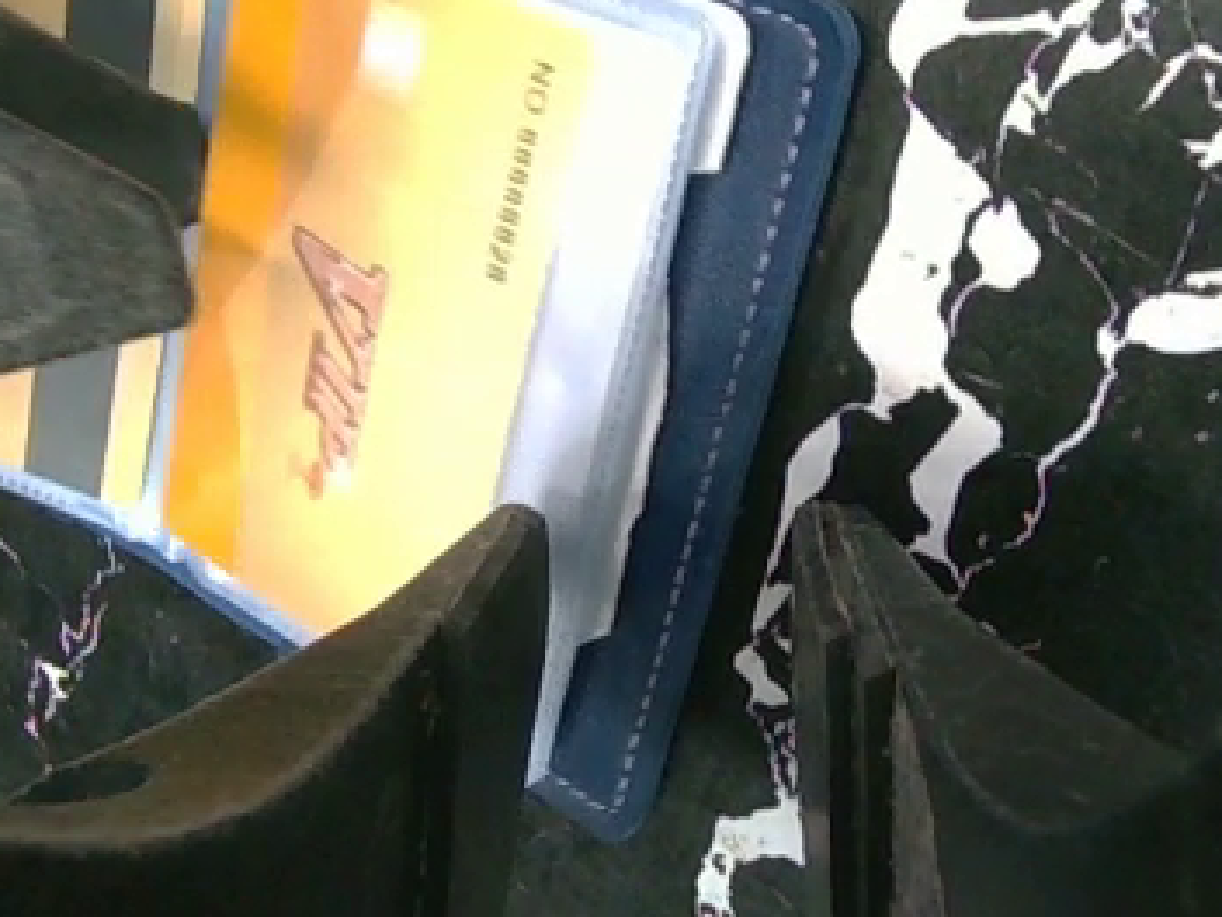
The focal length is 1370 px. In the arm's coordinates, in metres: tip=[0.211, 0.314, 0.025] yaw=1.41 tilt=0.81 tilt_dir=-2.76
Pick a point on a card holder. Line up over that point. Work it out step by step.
Card holder: pixel (675, 345)
Going straight down, the gripper lands at: (693, 513)
Gap right in the picture: about -0.002 m
Gap up in the picture: about 0.020 m
Picture right, in the arm's axes = (cos(yaw), sin(yaw)) = (cos(1.41), sin(1.41)) = (0.160, 0.987)
Picture up, in the arm's axes = (-sin(yaw), cos(yaw)) = (-0.987, 0.160)
Move = gap right * picture right + gap up * picture up = -0.002 * (0.160, 0.987) + 0.020 * (-0.987, 0.160) = (-0.020, 0.001) m
New position = tip + move = (0.211, 0.314) + (-0.020, 0.001) = (0.191, 0.315) m
Distance to move = sqrt((-0.020)^2 + 0.001^2) = 0.02002 m
Lined up before moving (within 0.02 m)? 0.02002 >= 0.02, so no
